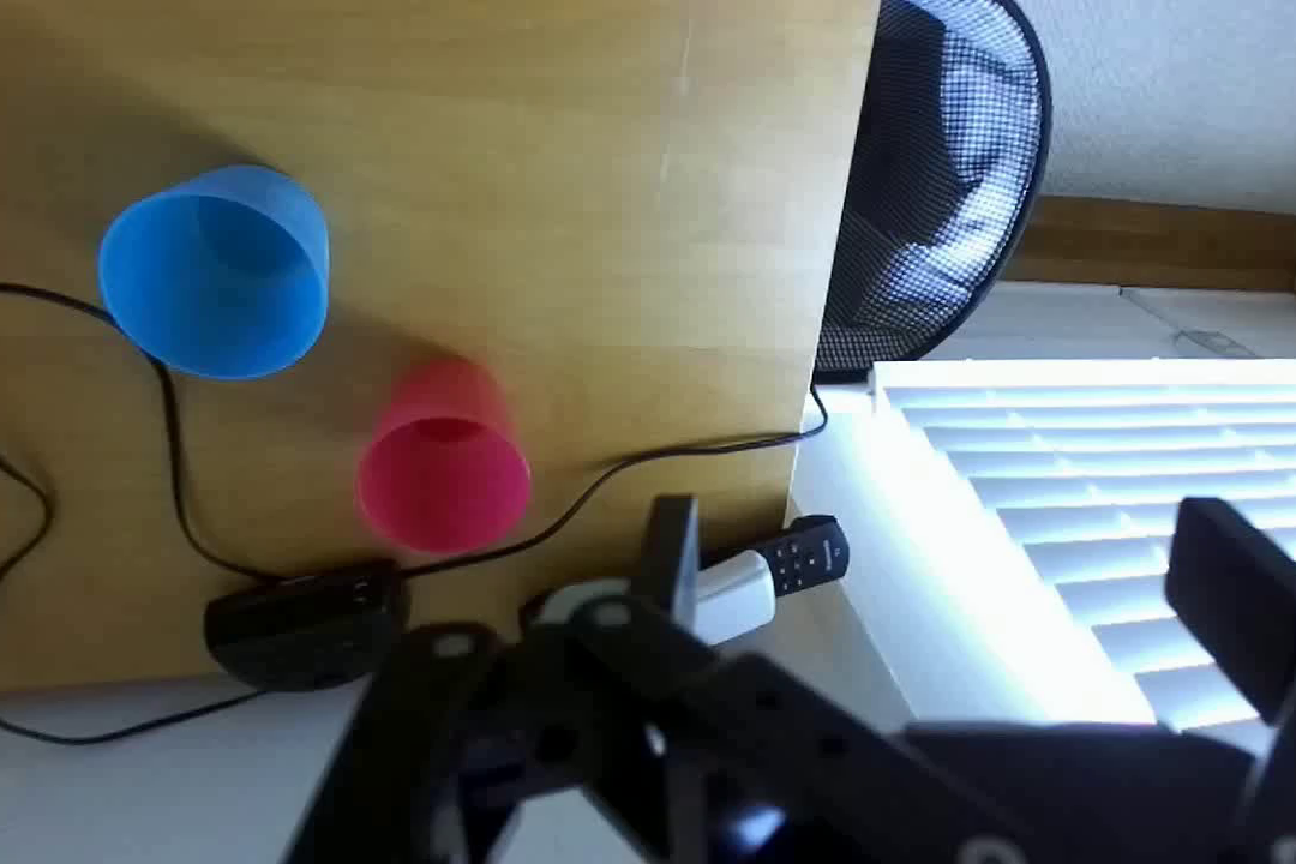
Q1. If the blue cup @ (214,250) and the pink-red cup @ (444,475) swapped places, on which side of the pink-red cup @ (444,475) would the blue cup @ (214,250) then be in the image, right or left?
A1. right

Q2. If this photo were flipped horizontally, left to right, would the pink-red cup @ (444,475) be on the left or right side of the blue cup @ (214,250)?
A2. left

